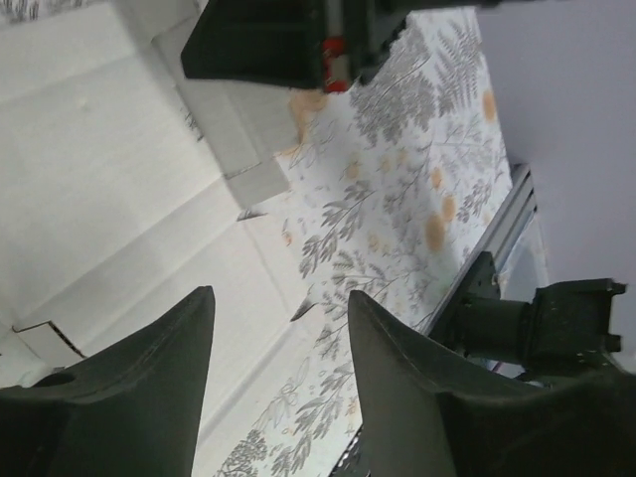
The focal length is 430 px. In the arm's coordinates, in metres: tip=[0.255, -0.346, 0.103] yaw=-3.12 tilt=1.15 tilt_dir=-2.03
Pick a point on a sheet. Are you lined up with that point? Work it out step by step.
Sheet: pixel (397, 169)
Spot straight below the gripper: (152, 288)
Offset right in the picture ~ 0.226 m
Offset up in the picture ~ 0.100 m
Picture right, in the arm's axes = (cos(yaw), sin(yaw)) = (cos(-3.12), sin(-3.12)) = (-1.000, -0.022)
Picture up, in the arm's axes = (-sin(yaw), cos(yaw)) = (0.022, -1.000)
Move = offset right * picture right + offset up * picture up = 0.226 * (-1.000, -0.022) + 0.100 * (0.022, -1.000) = (-0.224, -0.105) m
New position = tip + move = (0.255, -0.346) + (-0.224, -0.105) = (0.031, -0.451) m
Length of the move = sqrt((-0.224)**2 + (-0.105)**2) = 0.247 m
Lined up (within 0.02 m)? 0.247 >= 0.02, so no
